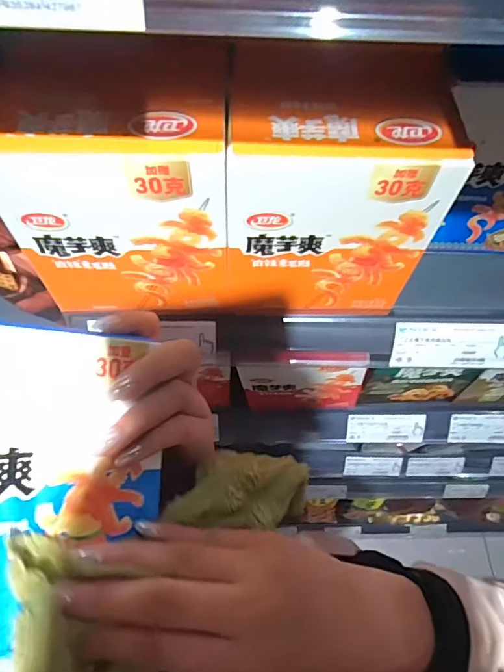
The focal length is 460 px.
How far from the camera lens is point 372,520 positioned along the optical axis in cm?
118.8

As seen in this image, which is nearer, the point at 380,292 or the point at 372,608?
the point at 372,608

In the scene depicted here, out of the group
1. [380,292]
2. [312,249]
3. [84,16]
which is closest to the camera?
[84,16]

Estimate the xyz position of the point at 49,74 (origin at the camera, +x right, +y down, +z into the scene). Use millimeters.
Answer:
(-103, -133, 234)

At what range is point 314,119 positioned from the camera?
231 millimetres

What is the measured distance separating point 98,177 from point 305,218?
11.0 centimetres

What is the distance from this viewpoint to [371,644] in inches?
8.54

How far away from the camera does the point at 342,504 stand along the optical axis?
1.135 m

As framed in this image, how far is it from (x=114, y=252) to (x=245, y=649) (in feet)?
0.696

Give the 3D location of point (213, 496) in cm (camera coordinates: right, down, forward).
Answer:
(-2.0, 8.3, 23.7)

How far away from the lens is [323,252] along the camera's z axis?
0.923 ft

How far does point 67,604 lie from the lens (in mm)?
182

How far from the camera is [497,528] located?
4.087ft

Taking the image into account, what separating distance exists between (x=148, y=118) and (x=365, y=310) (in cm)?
19.9

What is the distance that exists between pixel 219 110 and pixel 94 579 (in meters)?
0.222

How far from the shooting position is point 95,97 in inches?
9.03

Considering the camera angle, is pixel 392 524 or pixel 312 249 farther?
pixel 392 524

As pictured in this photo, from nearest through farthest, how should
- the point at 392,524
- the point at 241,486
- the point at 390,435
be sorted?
the point at 241,486 → the point at 390,435 → the point at 392,524

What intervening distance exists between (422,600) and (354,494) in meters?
0.771

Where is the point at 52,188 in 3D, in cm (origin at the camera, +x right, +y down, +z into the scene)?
(-10.0, -7.4, 23.0)

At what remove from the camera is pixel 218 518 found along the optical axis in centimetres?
23.9

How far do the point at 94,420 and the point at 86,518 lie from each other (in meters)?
0.044
